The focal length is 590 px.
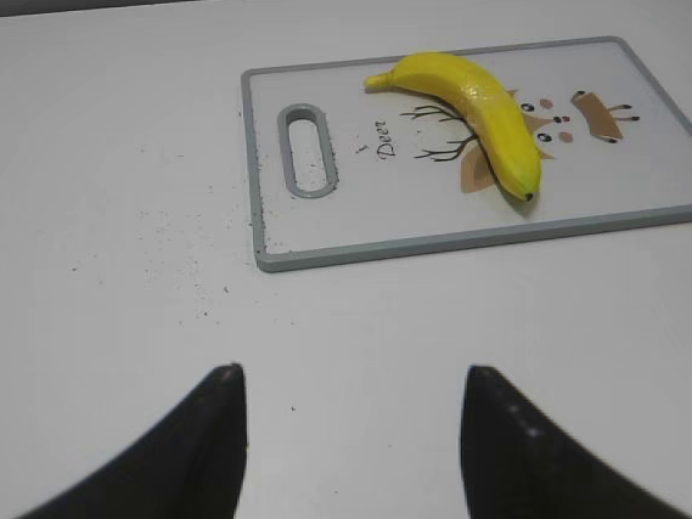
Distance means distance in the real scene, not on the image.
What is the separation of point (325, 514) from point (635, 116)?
39.3 centimetres

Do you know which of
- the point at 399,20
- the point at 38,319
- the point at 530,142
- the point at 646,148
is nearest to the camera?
the point at 38,319

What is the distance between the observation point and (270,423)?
1.120 ft

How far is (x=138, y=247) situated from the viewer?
0.423 m

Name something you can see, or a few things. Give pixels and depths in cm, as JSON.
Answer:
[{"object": "board", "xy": [631, 185], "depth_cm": 44.3}]

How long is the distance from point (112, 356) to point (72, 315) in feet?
0.148

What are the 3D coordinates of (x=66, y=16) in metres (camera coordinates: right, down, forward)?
(-0.287, -0.250, 0.613)

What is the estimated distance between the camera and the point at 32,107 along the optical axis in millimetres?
523

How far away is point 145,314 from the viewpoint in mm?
389

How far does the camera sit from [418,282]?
0.400 meters

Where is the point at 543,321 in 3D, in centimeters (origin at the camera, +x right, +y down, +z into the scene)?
(12.4, 3.9, 37.9)

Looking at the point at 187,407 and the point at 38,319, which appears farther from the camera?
the point at 38,319

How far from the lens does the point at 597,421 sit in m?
0.339

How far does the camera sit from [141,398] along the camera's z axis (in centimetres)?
35.3

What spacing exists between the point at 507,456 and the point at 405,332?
11.17 inches

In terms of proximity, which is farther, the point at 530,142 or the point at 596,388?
the point at 530,142

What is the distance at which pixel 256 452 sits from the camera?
332 millimetres

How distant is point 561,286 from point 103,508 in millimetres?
367
